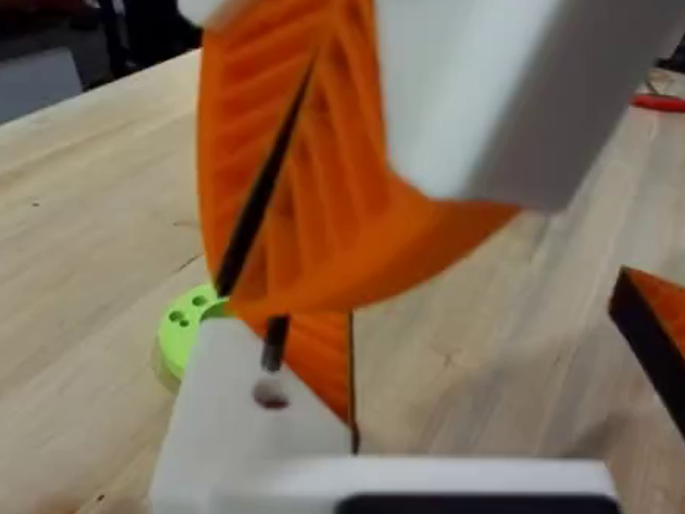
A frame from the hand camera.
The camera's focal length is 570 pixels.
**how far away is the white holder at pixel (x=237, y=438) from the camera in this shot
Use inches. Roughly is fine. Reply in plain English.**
Relative to the camera, the white holder at pixel (x=237, y=438) sits at a depth of 4 inches.

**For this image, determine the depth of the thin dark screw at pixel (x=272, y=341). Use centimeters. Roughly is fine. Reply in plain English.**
Looking through the camera, the thin dark screw at pixel (x=272, y=341) is about 13 centimeters away.

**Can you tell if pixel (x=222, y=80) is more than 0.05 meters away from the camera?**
yes

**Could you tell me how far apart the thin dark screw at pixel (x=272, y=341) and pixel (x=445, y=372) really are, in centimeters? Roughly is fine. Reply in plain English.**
The direct distance between the thin dark screw at pixel (x=272, y=341) and pixel (x=445, y=372) works out to 26 centimeters.

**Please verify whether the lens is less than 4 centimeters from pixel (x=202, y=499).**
no

